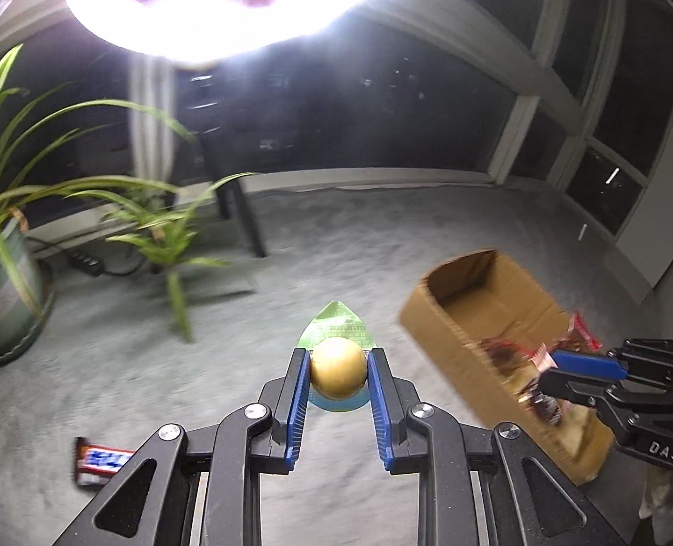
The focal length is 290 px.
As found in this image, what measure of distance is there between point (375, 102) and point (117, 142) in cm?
42.3

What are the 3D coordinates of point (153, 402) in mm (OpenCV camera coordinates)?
(-146, 101, 178)

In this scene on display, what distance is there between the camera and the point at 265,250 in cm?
32.8

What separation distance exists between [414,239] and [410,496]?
344mm

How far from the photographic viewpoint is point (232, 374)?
8.47 inches

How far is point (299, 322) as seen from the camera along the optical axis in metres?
0.27

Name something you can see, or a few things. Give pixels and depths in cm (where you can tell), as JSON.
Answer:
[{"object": "bright lamp", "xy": [222, 9]}, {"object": "box", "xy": [479, 299], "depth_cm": 33.8}, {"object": "chocolate bar", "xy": [98, 460]}, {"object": "power strip", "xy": [84, 262]}, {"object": "dark furniture leg", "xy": [246, 219], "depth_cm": 29.0}, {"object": "green pointed wrapper", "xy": [337, 322], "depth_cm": 13.8}]

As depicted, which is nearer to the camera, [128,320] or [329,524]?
[329,524]

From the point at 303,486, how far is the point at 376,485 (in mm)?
54

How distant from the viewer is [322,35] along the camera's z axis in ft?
1.04

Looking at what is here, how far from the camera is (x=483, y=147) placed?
704 millimetres

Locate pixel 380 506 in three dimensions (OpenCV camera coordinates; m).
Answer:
(0.031, 0.168, 0.155)

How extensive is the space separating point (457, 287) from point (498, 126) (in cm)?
64.7

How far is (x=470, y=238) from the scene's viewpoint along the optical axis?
0.47 meters

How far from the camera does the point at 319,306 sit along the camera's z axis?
0.950 ft

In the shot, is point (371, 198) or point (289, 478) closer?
point (289, 478)

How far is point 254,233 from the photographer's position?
0.30 metres

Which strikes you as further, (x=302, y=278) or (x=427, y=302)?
(x=302, y=278)
